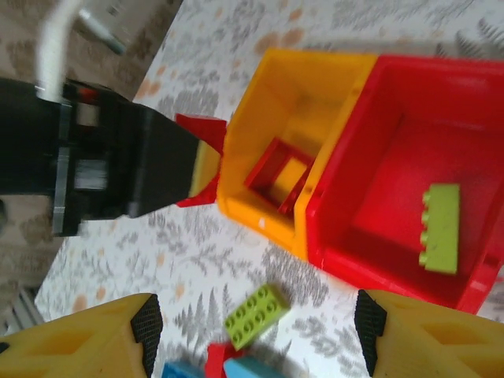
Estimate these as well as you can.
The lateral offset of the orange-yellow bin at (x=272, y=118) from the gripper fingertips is 2.1 centimeters to the right.
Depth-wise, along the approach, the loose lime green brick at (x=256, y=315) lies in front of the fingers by 14.6 centimeters.
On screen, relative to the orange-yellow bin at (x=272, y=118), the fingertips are lower.
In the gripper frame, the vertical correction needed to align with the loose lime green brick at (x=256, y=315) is 16.3 centimeters down.
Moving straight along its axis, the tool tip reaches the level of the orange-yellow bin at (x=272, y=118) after 28.4 centimeters.
